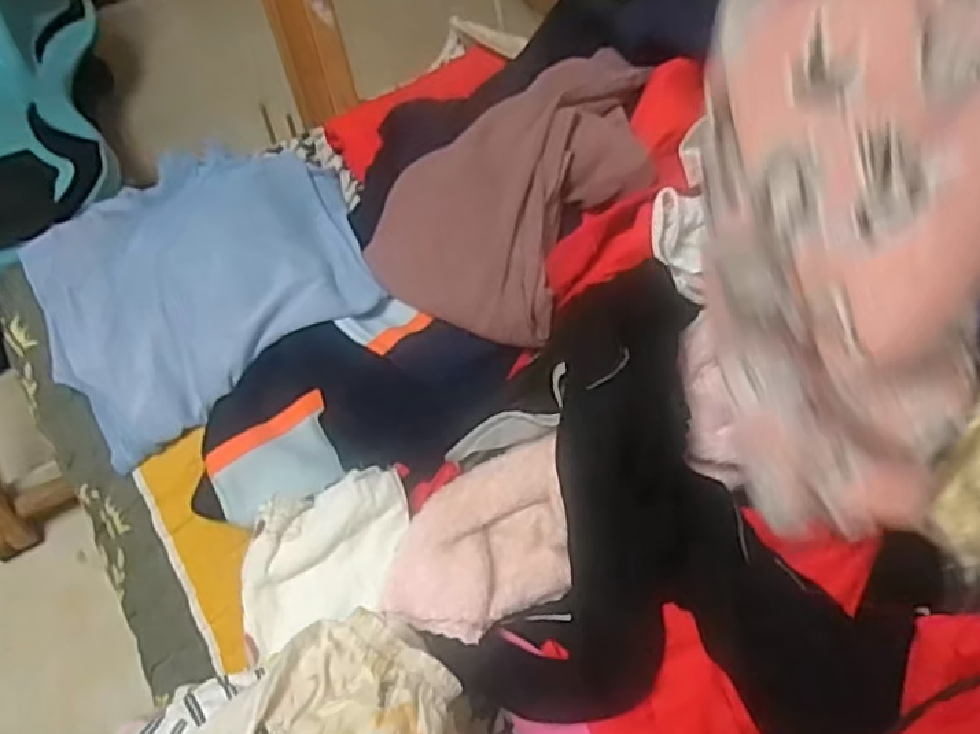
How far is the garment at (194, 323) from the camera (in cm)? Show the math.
Edge pixels: (52, 375), (341, 186)
Real span ≈ 29.0 cm
Span in the image = √((341 − 52)² + (375 − 186)²) = 345 px
Focal length ≈ 800 px
Depth = focal length × real span / span in the image = 800 × 29.0 / 345 = 67.2 cm
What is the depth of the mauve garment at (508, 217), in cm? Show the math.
Edge pixels: (609, 49), (433, 318)
Real span ≈ 24.3 cm
Span in the image = √((609 − 433)² + (318 − 49)²) = 321 px
Depth = focal length × real span / span in the image = 800 × 24.3 / 321 = 60.6 cm
